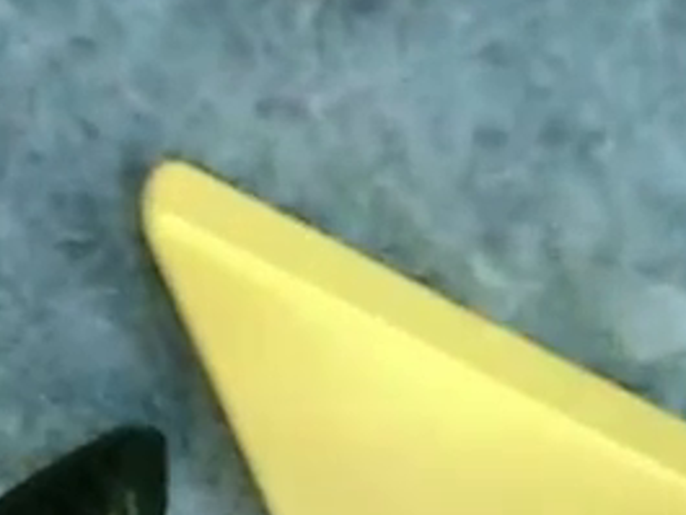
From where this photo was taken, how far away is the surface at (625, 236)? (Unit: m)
0.10 m.
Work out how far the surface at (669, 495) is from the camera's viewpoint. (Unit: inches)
4 in.
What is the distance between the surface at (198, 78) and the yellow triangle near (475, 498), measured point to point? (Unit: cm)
4 cm.
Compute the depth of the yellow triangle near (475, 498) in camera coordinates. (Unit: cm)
11 cm.
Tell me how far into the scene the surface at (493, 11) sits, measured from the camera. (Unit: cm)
9 cm.
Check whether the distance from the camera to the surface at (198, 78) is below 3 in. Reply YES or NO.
NO.
